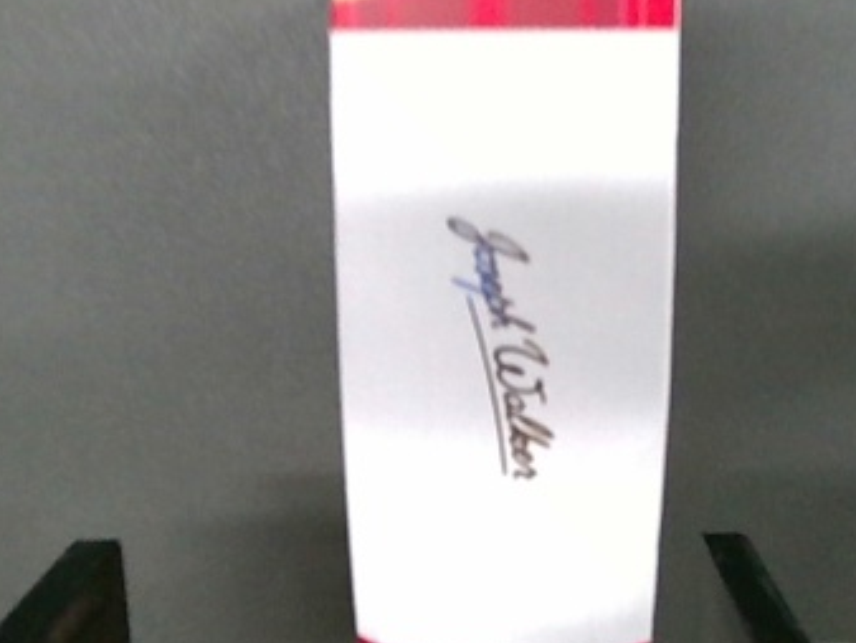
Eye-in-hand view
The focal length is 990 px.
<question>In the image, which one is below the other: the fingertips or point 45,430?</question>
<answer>the fingertips</answer>
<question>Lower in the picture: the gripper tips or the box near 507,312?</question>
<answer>the gripper tips</answer>
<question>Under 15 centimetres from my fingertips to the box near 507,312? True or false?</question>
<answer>true</answer>
